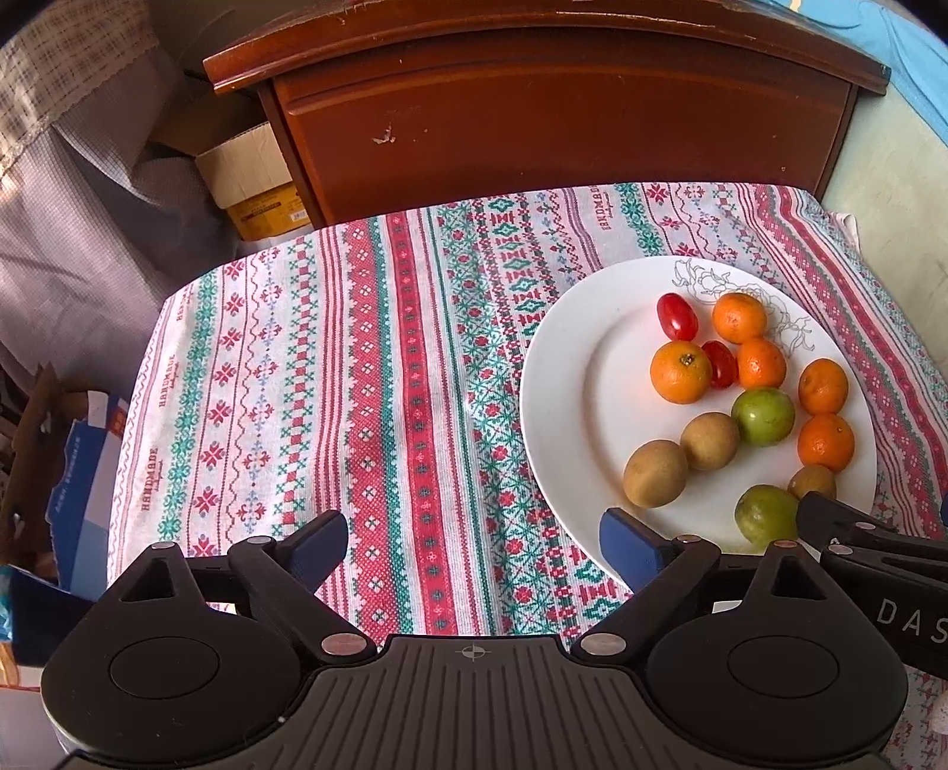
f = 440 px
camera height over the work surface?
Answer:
19.5 centimeters
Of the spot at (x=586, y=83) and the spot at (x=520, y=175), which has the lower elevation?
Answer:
the spot at (x=520, y=175)
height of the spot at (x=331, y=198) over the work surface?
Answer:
2.7 centimeters
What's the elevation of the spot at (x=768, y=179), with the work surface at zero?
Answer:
1.5 centimeters
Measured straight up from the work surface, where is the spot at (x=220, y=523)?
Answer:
0.0 centimeters
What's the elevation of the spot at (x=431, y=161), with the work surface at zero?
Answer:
4.1 centimeters
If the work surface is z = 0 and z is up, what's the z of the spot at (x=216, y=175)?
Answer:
2.3 centimeters
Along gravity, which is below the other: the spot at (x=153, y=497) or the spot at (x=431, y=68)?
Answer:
the spot at (x=153, y=497)
